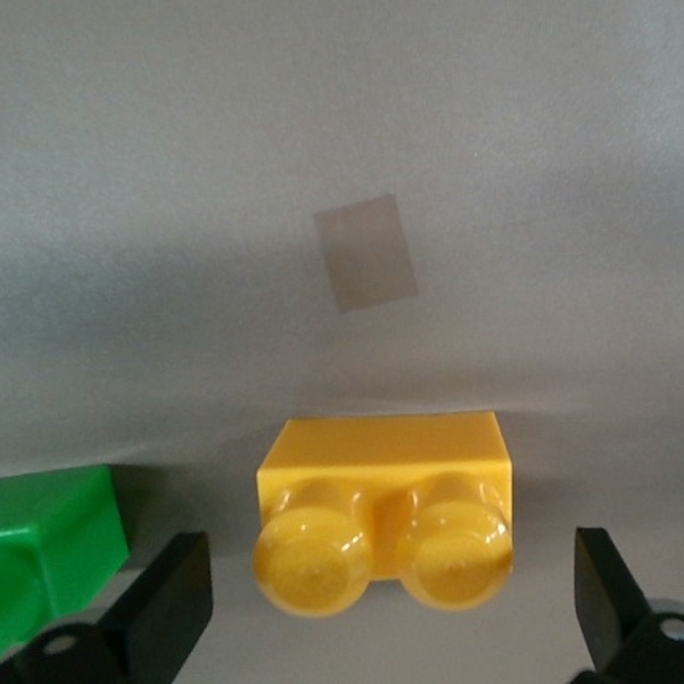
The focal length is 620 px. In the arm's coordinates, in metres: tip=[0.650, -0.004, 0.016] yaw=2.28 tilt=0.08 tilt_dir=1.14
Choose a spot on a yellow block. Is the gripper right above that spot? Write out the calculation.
Yellow block: at (385, 513)
Spot straight below the gripper: (395, 542)
Error right in the image ≈ -0.002 m
Error up in the image ≈ 0.015 m
Image right, in the arm's axes = (cos(yaw), sin(yaw)) = (cos(2.28), sin(2.28)) = (-0.651, 0.759)
Image up, in the arm's axes = (-sin(yaw), cos(yaw)) = (-0.759, -0.651)
Move = error right × image right + error up × image up = -0.002 × (-0.651, 0.759) + 0.015 × (-0.759, -0.651) = (-0.010, -0.011) m
Target = tip + move = (0.650, -0.004) + (-0.010, -0.011) = (0.640, -0.015) m
Length of the move = √((-0.010)² + (-0.011)²) = 0.015 m
Lined up (within 0.02 m)? 0.015 < 0.02, so yes
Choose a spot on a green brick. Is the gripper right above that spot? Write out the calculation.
Green brick: at (8, 573)
Spot straight below the gripper: (395, 542)
Error right in the image ≈ -0.089 m
Error up in the image ≈ 0.007 m, ignoring height (the point only appears below the landing spot because of the viewpoint)
Image right, in the arm's axes = (cos(yaw), sin(yaw)) = (cos(2.28), sin(2.28)) = (-0.651, 0.759)
Image up, in the arm's axes = (-sin(yaw), cos(yaw)) = (-0.759, -0.651)
Move = error right × image right + error up × image up = -0.089 × (-0.651, 0.759) + 0.007 × (-0.759, -0.651) = (0.053, -0.072) m
Target = tip + move = (0.650, -0.004) + (0.053, -0.072) = (0.703, -0.076) m
Length of the move = √(0.053² + (-0.072)²) = 0.089 m
Lined up (within 0.02 m)? 0.089 ≥ 0.02, so no
